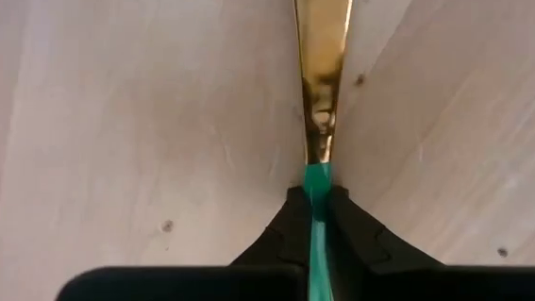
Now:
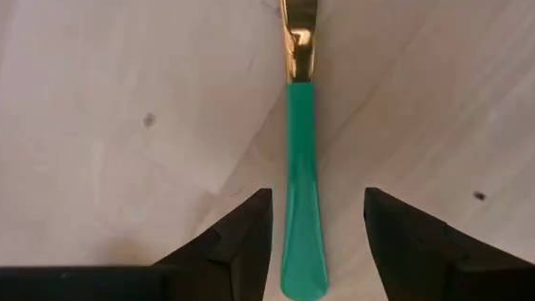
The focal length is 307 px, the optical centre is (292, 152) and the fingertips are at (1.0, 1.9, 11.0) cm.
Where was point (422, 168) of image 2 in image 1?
[449, 232]
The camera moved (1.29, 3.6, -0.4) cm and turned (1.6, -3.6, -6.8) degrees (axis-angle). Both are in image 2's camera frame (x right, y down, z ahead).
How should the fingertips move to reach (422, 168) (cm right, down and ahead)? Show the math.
Same point in image 1: (449, 232)
Lens distortion: small
Corrected for the turn = (449, 232) rotated by (-1.6, 3.6, 6.8) degrees = (464, 264)
Disparity in y = 264 - 168 = 96 px
Pixels from centre = 264 - 152 = 112 px
Depth = (focal length * move down - pixels from centre * move ahead) / disparity = (307 * 3.6 - 112 * (-0.4)) / 96 = (1105.2 - (-44.8)) / 96 = 1150 / 96 = 12.0 cm
Right of the camera = (x - centre x) * depth / focal length = (422 - 292) * 12.0 / 307 = 5.1 cm
Down from the camera = (y - centre y) * depth / focal length = (168 - 152) * 12.0 / 307 = 0.6 cm
Offset = (right, down, depth) - fingertips = (5.1, 0.6, 12.0) - (1.0, 1.9, 11.0) = (4.1, -1.3, 1.0) cm
Would the fingertips close on that exact spot? maybe
